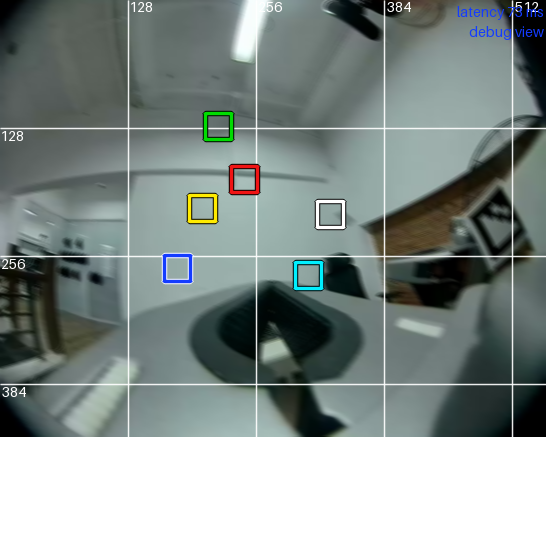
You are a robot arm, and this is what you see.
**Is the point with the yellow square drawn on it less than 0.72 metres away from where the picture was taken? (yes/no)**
No

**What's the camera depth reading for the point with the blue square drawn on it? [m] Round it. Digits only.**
1.0

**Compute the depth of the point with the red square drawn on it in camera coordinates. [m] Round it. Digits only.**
1.5

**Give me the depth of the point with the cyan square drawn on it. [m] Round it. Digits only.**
1.4

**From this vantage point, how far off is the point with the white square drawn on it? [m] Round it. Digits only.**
1.7

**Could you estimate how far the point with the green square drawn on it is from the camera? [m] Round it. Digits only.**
1.6

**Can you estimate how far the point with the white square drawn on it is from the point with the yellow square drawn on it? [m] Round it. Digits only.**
1.5

